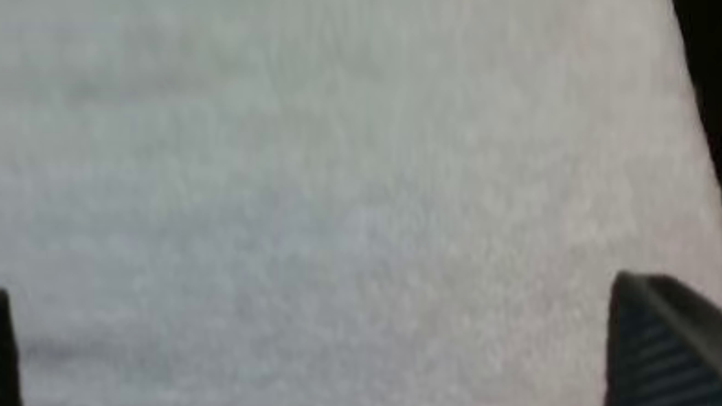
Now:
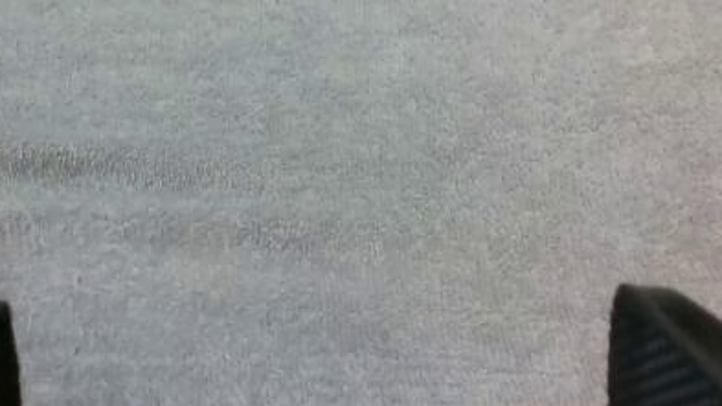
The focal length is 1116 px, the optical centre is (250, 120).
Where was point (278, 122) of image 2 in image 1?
[249, 302]
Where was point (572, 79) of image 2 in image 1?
[521, 259]
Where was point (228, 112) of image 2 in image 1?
[202, 291]
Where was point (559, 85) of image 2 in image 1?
[509, 265]
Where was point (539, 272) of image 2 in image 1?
out of view
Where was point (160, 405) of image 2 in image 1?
out of view
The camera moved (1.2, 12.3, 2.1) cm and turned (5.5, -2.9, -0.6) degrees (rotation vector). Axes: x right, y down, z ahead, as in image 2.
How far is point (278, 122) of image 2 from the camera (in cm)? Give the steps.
In image 1: (249, 302)
Lens distortion: small
With the camera's turn undone = (249, 302) rotated by (-5.5, 2.9, 0.6) degrees = (304, 415)
Shift in y = 415 - 122 = 293 px
Pixels from centre = 415 - 120 = 295 px
Depth = (focal length * move down - pixels from centre * move ahead) / shift = (1116 * 12.3 - 295 * 2.1) / 293 = (13726.8 - 619.5) / 293 = 13107.3 / 293 = 44.7 cm
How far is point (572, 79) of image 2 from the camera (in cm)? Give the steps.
In image 1: (521, 259)
Lens distortion: small
With the camera's turn undone = (521, 259) rotated by (-5.5, 2.9, 0.6) degrees = (585, 375)
Shift in y = 375 - 79 = 296 px
Pixels from centre = 375 - 120 = 255 px
Depth = (focal length * move down - pixels from centre * move ahead) / shift = (1116 * 12.3 - 255 * 2.1) / 296 = (13726.8 - 535.5) / 296 = 13191.3 / 296 = 44.6 cm
